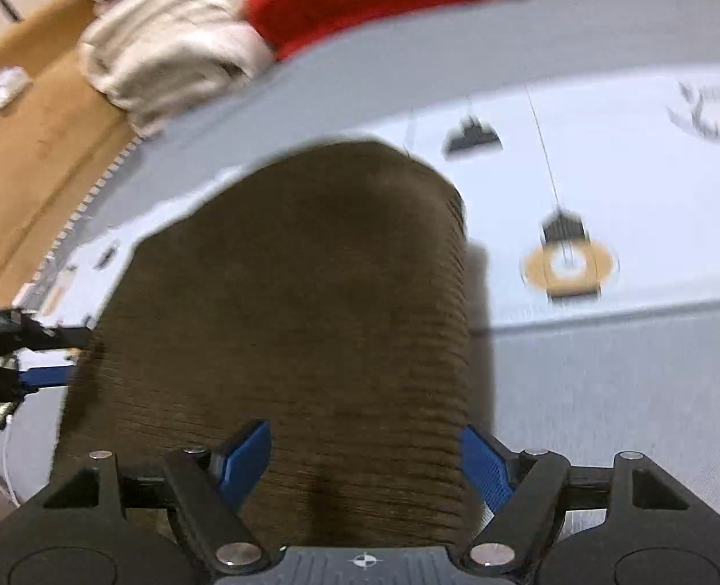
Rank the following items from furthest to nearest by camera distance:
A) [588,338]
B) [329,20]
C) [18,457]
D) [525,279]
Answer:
[329,20], [18,457], [525,279], [588,338]

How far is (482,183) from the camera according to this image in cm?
35.4

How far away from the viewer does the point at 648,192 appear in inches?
10.57

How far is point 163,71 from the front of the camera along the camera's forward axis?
35.89 inches

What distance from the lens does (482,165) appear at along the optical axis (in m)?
0.369

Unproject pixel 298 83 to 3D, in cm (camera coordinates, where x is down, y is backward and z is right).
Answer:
(-39.7, -74.3, -11.6)

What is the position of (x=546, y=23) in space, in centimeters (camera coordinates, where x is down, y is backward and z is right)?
(-41.6, -51.9, 27.7)

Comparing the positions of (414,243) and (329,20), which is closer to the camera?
(414,243)

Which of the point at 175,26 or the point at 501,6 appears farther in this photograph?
the point at 175,26

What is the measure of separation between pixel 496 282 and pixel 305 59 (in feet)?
2.545

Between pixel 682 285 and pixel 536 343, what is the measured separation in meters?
0.107

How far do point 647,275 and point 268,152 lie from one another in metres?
0.514

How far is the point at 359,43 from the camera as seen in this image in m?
0.759

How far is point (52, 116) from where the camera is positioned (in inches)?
35.38

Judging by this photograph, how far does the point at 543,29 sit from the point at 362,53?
335 mm

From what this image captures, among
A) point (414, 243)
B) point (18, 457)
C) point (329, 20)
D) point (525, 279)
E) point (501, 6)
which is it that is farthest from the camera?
point (329, 20)

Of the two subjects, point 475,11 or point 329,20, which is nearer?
point 475,11

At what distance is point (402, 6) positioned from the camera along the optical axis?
28.50 inches

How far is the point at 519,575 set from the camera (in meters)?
0.051

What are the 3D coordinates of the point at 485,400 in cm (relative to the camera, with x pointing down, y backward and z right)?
(6.2, -23.7, 7.3)

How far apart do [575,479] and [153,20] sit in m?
1.198

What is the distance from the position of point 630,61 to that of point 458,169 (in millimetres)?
279

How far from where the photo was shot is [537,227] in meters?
0.297
